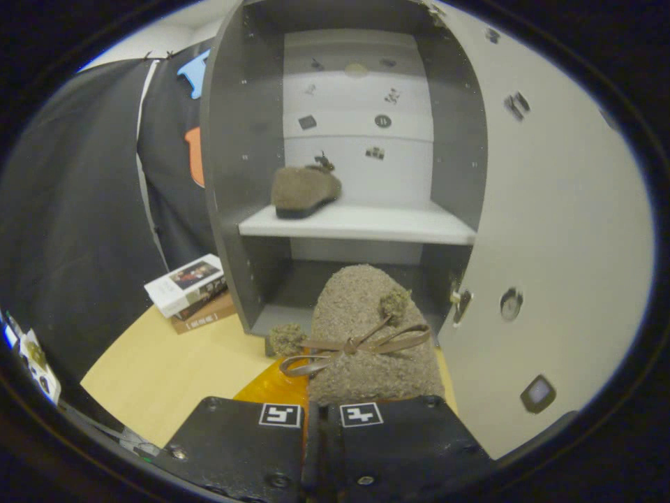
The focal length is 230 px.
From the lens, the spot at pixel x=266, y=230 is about 30.6 cm away.
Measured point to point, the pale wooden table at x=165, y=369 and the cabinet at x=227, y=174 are 50.8 cm apart.
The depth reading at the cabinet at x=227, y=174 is 27.4 cm.
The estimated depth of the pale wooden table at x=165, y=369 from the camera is 33.2 cm.
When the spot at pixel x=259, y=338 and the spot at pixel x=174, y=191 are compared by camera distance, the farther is the spot at pixel x=174, y=191.
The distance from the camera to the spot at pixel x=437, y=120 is 38.4 cm.
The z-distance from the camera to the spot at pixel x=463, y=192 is 33.9 cm.
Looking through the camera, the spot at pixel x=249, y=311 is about 35.7 cm away.
